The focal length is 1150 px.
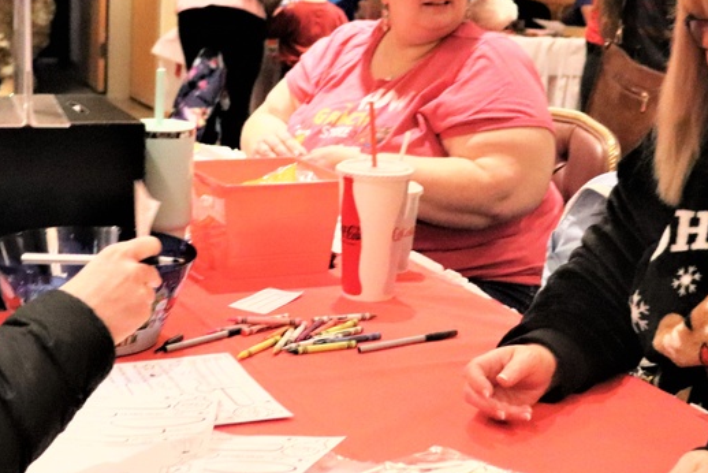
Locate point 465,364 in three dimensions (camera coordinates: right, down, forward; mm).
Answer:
(128, 147, 1339)

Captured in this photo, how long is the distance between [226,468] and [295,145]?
3.65ft

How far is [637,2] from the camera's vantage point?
2.82 m

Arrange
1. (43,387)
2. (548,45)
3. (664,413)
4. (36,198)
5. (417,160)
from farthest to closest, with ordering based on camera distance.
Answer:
(548,45) → (417,160) → (36,198) → (664,413) → (43,387)

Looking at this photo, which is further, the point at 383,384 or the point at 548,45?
the point at 548,45

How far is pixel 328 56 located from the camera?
2.39 m

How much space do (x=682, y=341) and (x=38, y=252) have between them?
787 millimetres

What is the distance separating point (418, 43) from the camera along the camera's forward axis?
2193mm

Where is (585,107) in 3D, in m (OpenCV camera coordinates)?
(0.61, -0.34, 3.04)

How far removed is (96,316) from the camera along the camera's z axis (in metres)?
0.96

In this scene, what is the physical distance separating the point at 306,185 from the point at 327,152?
12.4 inches

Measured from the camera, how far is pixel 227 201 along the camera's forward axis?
5.31 feet

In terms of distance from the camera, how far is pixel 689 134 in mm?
1432

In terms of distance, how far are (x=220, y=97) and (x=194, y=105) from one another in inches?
7.5

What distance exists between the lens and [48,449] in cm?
104

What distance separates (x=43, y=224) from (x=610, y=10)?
186 centimetres

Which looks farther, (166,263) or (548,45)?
(548,45)

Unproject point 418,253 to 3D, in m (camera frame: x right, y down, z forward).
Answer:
(0.11, 0.03, 1.98)

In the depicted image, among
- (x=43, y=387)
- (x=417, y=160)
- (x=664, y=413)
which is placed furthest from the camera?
(x=417, y=160)

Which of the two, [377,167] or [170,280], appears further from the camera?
[377,167]

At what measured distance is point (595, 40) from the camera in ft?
11.3

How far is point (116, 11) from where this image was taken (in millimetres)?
8369

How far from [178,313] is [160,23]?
6.03 meters
